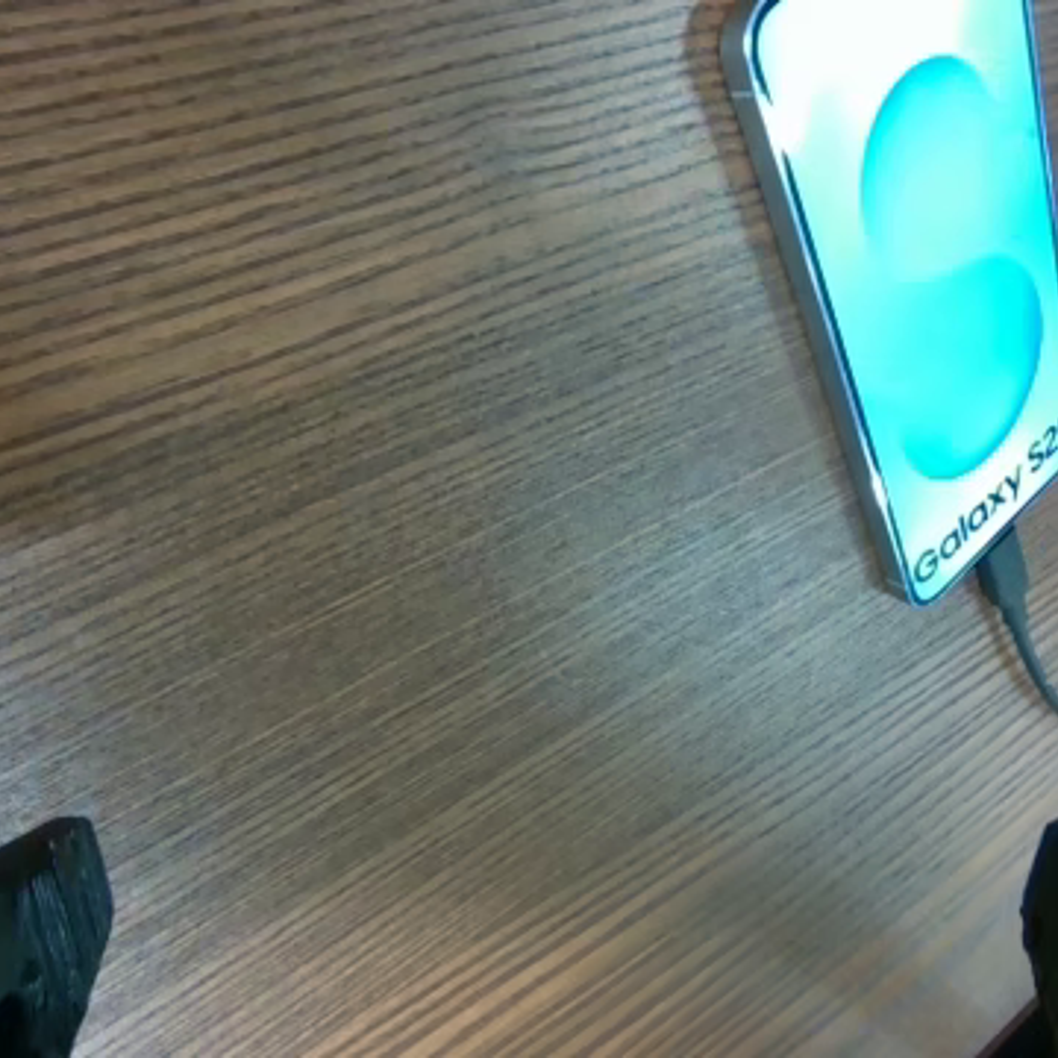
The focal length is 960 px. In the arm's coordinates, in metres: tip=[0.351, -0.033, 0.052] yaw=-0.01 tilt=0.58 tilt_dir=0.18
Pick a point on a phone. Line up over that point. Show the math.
Phone: pixel (886, 86)
Spot straight below the gripper: (334, 618)
Gap right in the image: about 0.105 m
Gap up in the image: about 0.082 m
Image right, in the arm's axes = (cos(yaw), sin(yaw)) = (cos(-0.01), sin(-0.01)) = (1.000, -0.010)
Image up, in the arm's axes = (-sin(yaw), cos(yaw)) = (0.010, 1.000)
Move = gap right * image right + gap up * image up = 0.105 * (1.000, -0.010) + 0.082 * (0.010, 1.000) = (0.106, 0.081) m
New position = tip + move = (0.351, -0.033) + (0.106, 0.081) = (0.457, 0.048) m
Length of the move = sqrt(0.106^2 + 0.081^2) = 0.133 m
Already lined up (within 0.02 m)? 0.133 >= 0.02, so no
